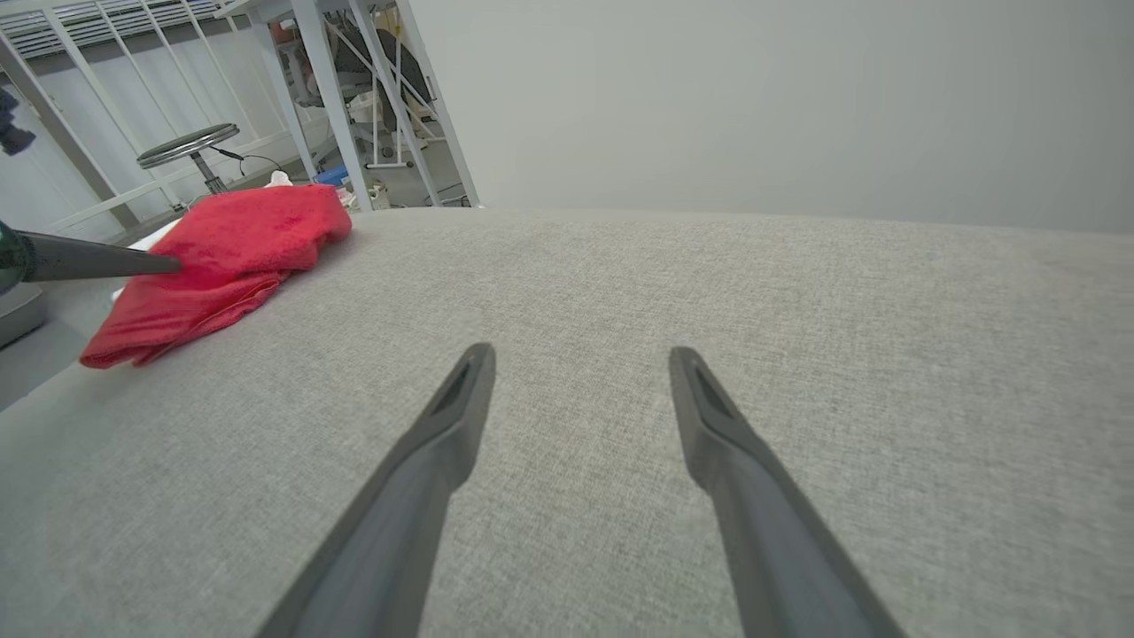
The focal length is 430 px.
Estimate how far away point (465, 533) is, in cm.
13.9
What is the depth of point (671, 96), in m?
0.493
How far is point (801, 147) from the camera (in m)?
0.452
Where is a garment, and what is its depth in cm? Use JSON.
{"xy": [250, 237], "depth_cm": 32.4}
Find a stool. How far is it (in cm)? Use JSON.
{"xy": [198, 140], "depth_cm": 135.8}
